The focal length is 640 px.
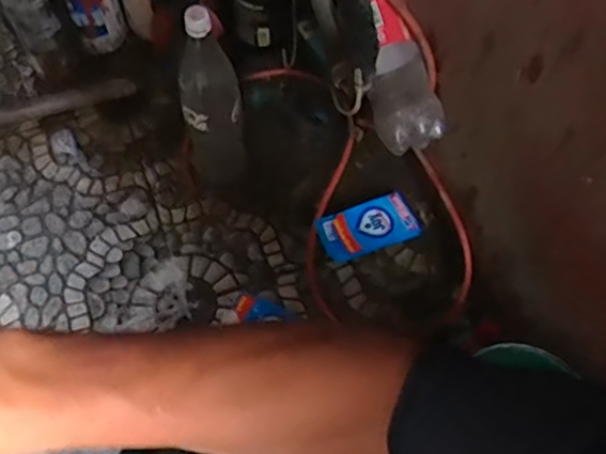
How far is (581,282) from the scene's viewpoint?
72.1 centimetres

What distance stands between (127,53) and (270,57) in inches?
10.78

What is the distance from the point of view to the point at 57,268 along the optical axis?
0.97 m

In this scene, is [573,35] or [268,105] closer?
[573,35]

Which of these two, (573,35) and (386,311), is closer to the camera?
(573,35)

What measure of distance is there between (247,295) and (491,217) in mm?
368

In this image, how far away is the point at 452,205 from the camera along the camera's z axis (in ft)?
3.11

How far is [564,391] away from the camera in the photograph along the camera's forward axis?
31.0cm

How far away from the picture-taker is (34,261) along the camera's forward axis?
3.209 ft

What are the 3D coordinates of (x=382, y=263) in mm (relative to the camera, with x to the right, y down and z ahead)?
(123, 57, 986)

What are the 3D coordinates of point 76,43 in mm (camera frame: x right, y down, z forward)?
(-389, -314, 1119)

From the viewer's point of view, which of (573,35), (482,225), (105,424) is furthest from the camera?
(482,225)

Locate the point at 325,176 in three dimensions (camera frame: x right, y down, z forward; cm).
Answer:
(3.6, -8.1, 103.8)

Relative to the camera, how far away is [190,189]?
1043 mm

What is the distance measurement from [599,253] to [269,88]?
631mm

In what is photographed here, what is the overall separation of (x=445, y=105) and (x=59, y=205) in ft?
2.02

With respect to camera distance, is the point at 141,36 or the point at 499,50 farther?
the point at 141,36

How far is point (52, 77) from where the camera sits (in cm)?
109.9

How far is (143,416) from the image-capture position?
0.30 metres

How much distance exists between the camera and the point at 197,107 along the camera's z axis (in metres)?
0.89

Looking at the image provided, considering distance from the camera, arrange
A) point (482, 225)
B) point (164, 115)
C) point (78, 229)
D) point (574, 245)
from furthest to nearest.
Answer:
1. point (164, 115)
2. point (78, 229)
3. point (482, 225)
4. point (574, 245)

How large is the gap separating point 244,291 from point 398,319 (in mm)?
233

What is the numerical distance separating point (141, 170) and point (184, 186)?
8.2 cm
